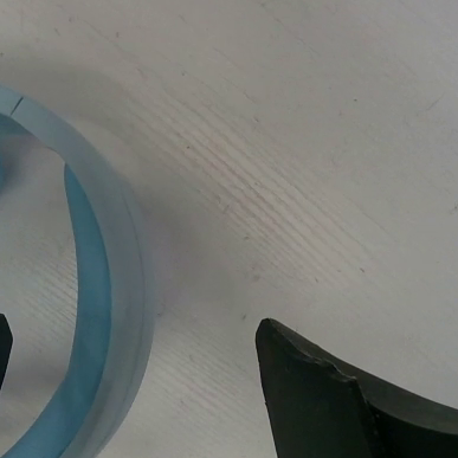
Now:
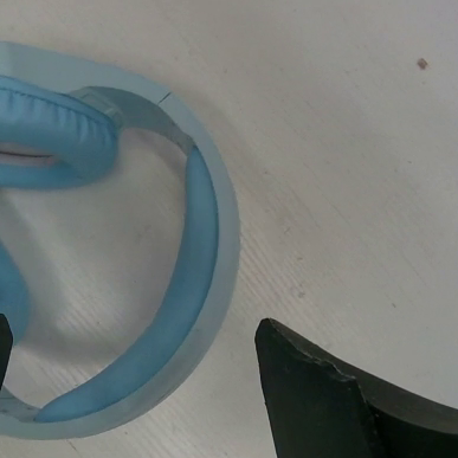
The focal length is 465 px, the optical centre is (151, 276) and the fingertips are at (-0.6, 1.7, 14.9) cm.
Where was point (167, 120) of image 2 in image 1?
[28, 131]
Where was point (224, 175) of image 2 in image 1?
[105, 190]
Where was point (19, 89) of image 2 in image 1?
out of view
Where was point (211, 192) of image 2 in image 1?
[93, 213]
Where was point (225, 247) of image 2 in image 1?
[121, 268]
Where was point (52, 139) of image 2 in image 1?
out of view
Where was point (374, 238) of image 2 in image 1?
[328, 198]
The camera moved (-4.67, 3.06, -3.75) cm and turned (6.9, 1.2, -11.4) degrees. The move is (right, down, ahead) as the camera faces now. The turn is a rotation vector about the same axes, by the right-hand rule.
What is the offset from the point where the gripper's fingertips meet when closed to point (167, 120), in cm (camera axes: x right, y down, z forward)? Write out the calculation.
Match in image 1: (28, 131)
Lens distortion: small
Corrected for the turn = (28, 131) rotated by (-6.9, -1.2, 11.4) degrees = (47, 168)
Disparity in x = 47 − 167 = -120 px
Pixels from centre = 47 − 151 = -104 px
Depth = (focal length × move right − pixels from centre × move ahead) ÷ disparity = (465 × (-4.67) − (-104) × (-3.75)) ÷ (-120) = (-2171.55 − 390) ÷ (-120) = -2561.55 ÷ (-120) = 21.3 cm
Right of the camera = (x − centre x) × depth ÷ focal length = (167 − 151) × 21.3 ÷ 465 = 0.7 cm
Down from the camera = (y − centre y) × depth ÷ focal length = (120 − 276) × 21.3 ÷ 465 = -7.1 cm
From the fingertips = (right, down, depth) − fingertips = (0.7, -7.1, 21.3) − (-0.6, 1.7, 14.9) = (1.3, -8.8, 6.4) cm
Would the fingertips close on that exact spot? no
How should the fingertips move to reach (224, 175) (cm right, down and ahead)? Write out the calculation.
Match in image 1: (105, 190)
Lens distortion: small
Corrected for the turn = (105, 190) rotated by (-6.9, -1.2, 11.4) degrees = (108, 238)
Disparity in x = 108 − 224 = -116 px
Pixels from centre = 108 − 151 = -43 px
Depth = (focal length × move right − pixels from centre × move ahead) ÷ disparity = (465 × (-4.67) − (-43) × (-3.75)) ÷ (-116) = (-2171.55 − 161.25) ÷ (-116) = -2332.8 ÷ (-116) = 20.1 cm
Right of the camera = (x − centre x) × depth ÷ focal length = (224 − 151) × 20.1 ÷ 465 = 3.2 cm
Down from the camera = (y − centre y) × depth ÷ focal length = (175 − 276) × 20.1 ÷ 465 = -4.4 cm
From the fingertips = (right, down, depth) − fingertips = (3.2, -4.4, 20.1) − (-0.6, 1.7, 14.9) = (3.8, -6.1, 5.2) cm
Would the fingertips close on that exact spot? no
